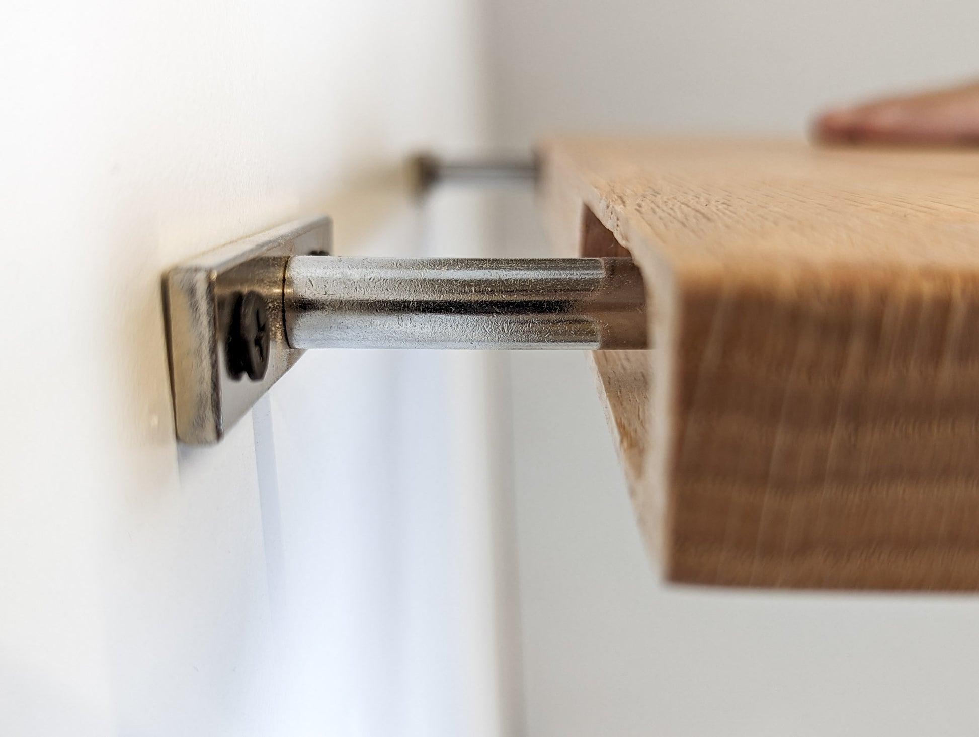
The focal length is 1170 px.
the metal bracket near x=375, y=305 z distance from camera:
164 millimeters
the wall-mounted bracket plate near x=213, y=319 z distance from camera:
148 millimeters
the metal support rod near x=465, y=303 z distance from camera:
162 millimeters
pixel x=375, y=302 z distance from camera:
164 millimeters
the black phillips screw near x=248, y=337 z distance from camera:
156 millimeters
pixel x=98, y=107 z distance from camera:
134 millimeters
